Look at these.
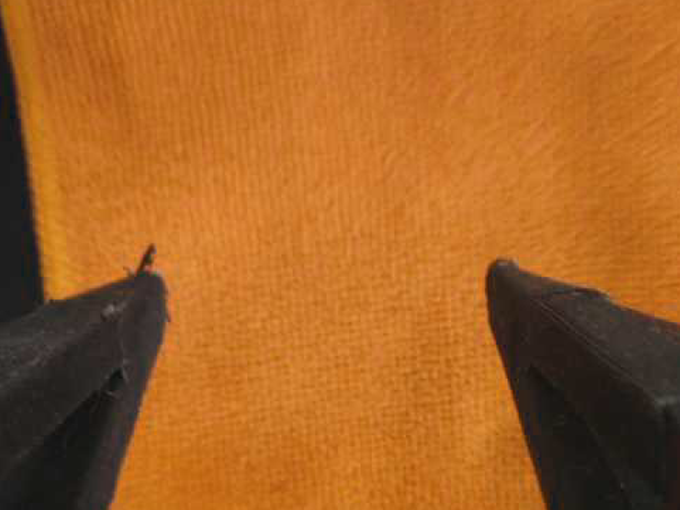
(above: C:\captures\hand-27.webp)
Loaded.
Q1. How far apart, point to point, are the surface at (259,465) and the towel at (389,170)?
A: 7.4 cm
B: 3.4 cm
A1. A

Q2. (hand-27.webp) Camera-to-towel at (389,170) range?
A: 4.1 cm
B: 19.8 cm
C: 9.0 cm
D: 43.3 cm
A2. B

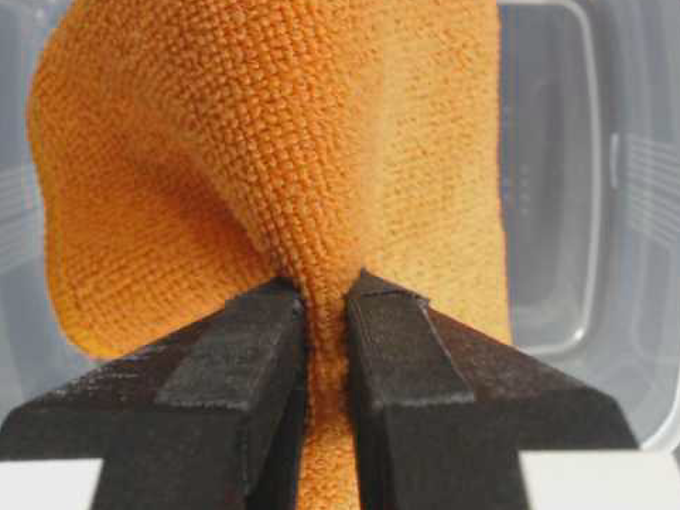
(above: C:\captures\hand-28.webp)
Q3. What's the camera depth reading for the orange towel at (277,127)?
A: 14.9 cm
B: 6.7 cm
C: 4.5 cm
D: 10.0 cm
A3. A

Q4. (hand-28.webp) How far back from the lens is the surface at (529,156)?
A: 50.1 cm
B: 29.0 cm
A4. B

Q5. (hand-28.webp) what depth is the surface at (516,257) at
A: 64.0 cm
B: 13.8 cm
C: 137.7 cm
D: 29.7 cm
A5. D

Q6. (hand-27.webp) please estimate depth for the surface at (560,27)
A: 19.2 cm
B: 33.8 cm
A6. A

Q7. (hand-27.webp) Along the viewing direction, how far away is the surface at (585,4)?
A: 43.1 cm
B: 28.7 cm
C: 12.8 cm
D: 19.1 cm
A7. D

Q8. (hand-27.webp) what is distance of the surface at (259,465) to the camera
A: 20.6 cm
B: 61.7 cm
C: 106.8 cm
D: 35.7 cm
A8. A

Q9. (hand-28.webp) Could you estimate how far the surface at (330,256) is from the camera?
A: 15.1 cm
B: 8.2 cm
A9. A

